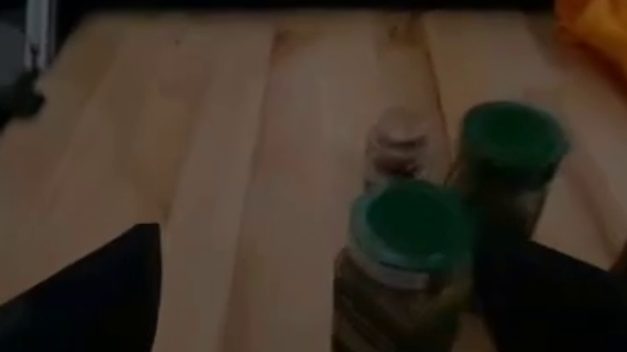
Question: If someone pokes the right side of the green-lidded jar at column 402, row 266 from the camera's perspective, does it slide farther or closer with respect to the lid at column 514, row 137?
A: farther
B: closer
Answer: A

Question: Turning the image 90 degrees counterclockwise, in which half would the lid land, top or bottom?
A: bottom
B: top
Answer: B

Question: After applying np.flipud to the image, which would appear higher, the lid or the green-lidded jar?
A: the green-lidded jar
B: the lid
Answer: A

